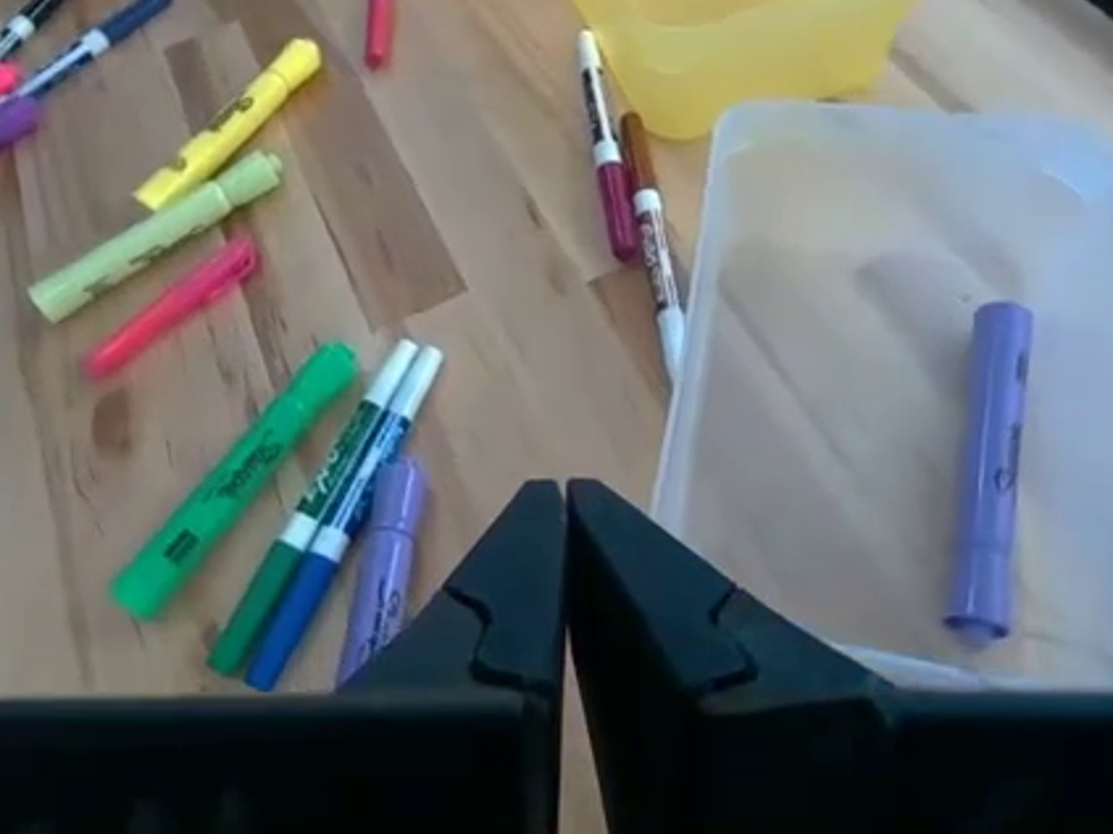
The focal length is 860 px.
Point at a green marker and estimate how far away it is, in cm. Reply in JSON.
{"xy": [148, 580], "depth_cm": 28.7}
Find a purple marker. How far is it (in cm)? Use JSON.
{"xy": [1003, 327], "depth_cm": 29.1}
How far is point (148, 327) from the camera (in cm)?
35.3
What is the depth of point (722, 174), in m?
0.303
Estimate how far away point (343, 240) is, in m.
0.372
